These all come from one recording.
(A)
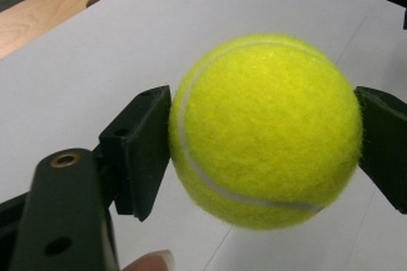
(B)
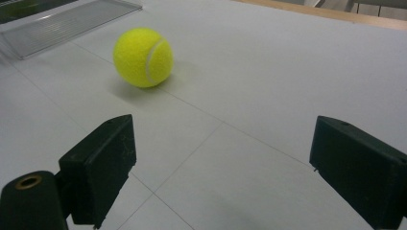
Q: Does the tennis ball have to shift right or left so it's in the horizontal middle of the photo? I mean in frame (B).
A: right
